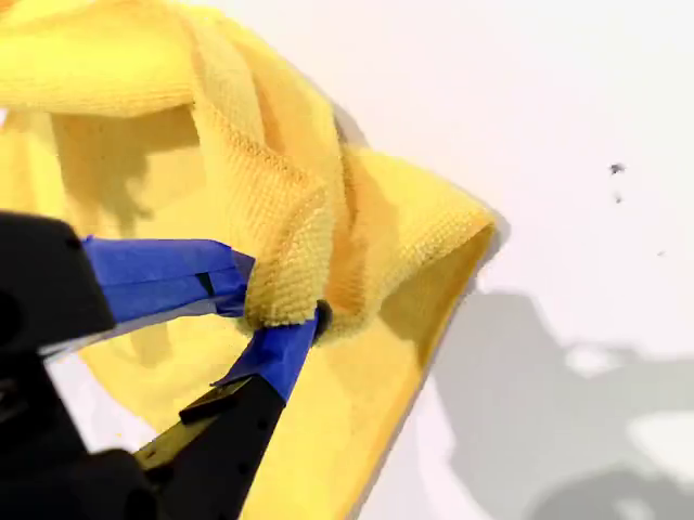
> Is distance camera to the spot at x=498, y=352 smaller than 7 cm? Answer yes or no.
no
